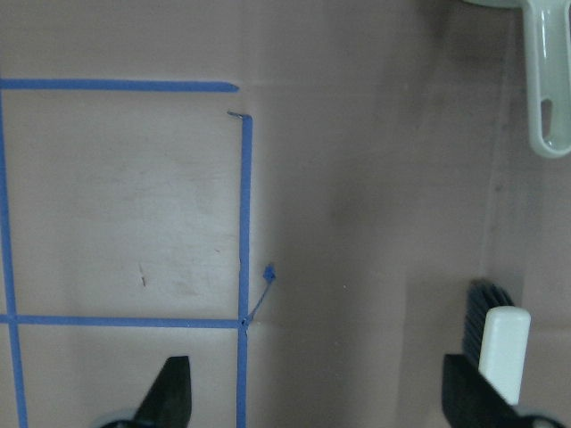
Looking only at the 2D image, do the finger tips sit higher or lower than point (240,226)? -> lower
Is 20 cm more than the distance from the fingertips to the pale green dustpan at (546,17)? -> no
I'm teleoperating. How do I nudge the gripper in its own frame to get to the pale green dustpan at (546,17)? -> right by 18.3 cm / up by 19.0 cm / forward by 17.7 cm
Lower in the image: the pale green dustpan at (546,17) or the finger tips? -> the finger tips
